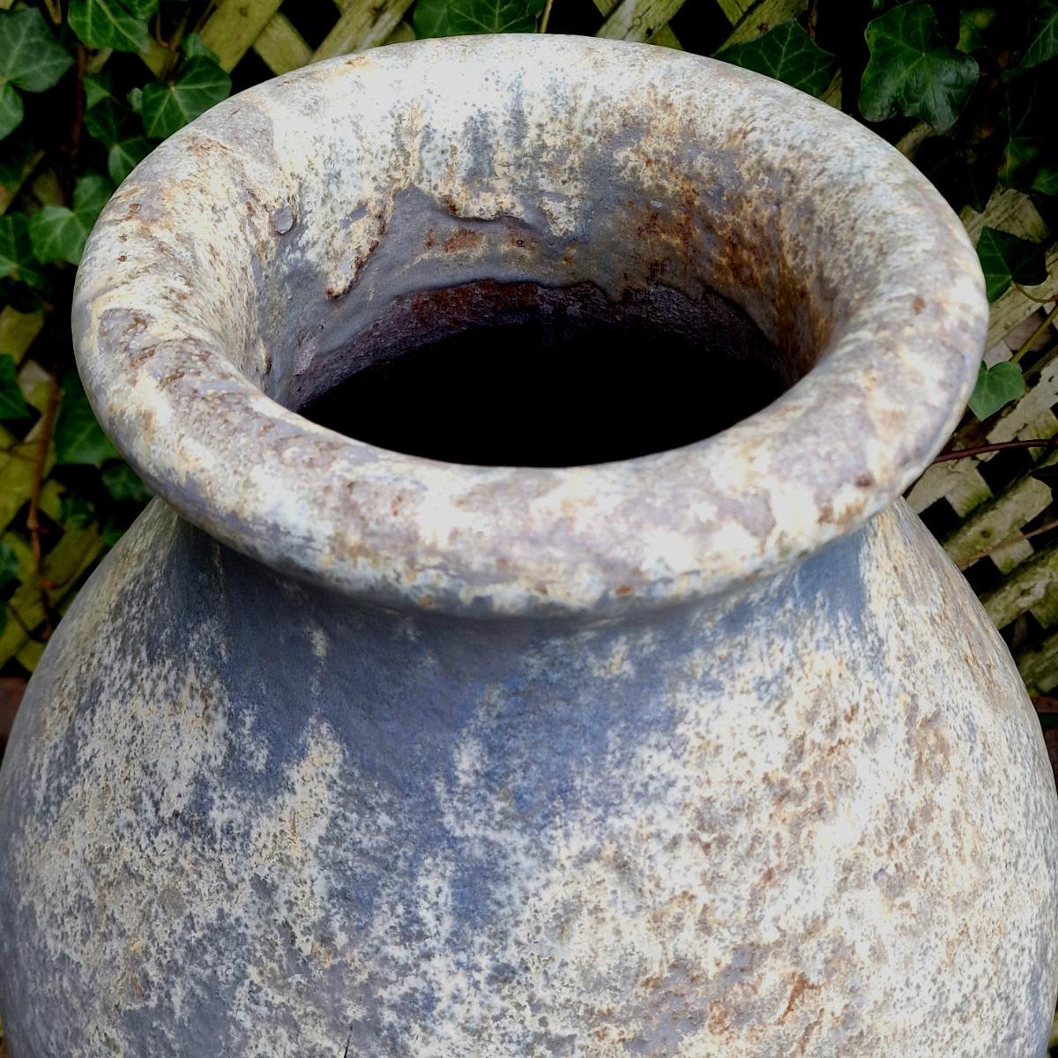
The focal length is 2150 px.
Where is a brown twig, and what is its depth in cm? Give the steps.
Position in the image: (36, 491)
Edges: (42, 637), (53, 370)
Apparent span = √((53 - 42)² + (637 - 370)²) = 267 px
Real span ≈ 13.0 cm
Depth = focal length · real span / apparent span = 2150 · 13.0 / 267 = 104.7 cm
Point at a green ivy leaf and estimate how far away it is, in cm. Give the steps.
Position in the image: (786, 57)
Edges: (720, 52), (835, 69)
Apparent span = √((835 - 720)² + (69 - 52)²) = 116 px
Real span ≈ 4.8 cm
Depth = focal length · real span / apparent span = 2150 · 4.8 / 116 = 89.0 cm
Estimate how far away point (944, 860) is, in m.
0.607
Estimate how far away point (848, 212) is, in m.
0.617
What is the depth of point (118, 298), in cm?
58.8
